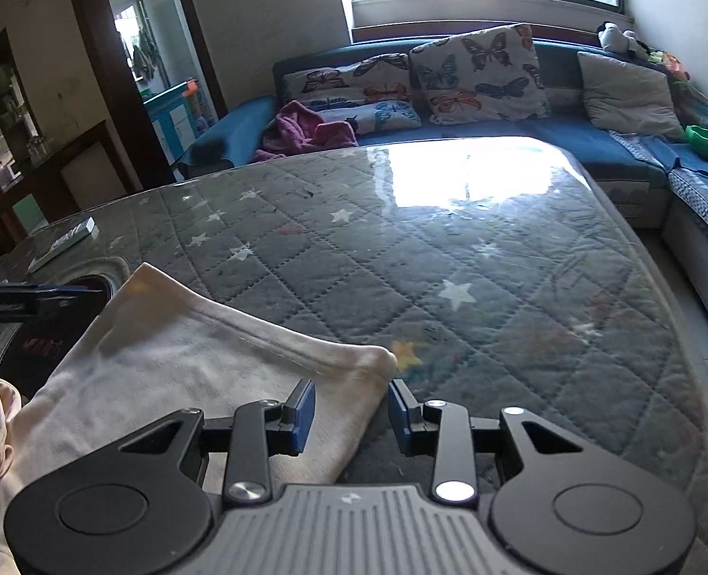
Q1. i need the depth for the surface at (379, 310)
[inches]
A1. 9.2 in

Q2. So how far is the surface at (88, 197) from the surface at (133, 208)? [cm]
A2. 242.0 cm

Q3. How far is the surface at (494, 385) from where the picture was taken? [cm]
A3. 17.7 cm

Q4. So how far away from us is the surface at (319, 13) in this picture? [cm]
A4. 141.8 cm

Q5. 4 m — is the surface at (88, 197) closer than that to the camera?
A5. yes

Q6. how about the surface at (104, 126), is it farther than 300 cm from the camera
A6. no

